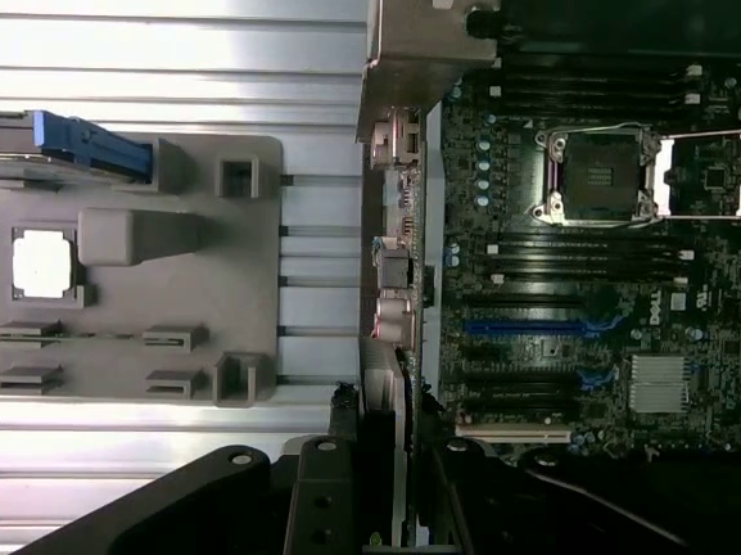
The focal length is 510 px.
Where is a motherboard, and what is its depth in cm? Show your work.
Pixel: (608, 317)
Edge pixels: (604, 452), (608, 58)
Size in the image = sqrt((608 - 604)**2 + (452 - 58)**2) = 394 px
Real size ~ 30.4 cm
Depth = focal length * real size / size in the image = 510 * 30.4 / 394 = 39.4 cm
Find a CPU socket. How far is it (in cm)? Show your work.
Pixel: (599, 175)
Edge pixels: (543, 176), (654, 176)
Size in the image = 654 - 543 = 111 px
Real size ~ 8.3 cm
Depth = focal length * real size / size in the image = 510 * 8.3 / 111 = 38.1 cm
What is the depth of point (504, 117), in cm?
37.7
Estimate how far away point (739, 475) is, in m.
0.368
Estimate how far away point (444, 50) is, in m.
0.106
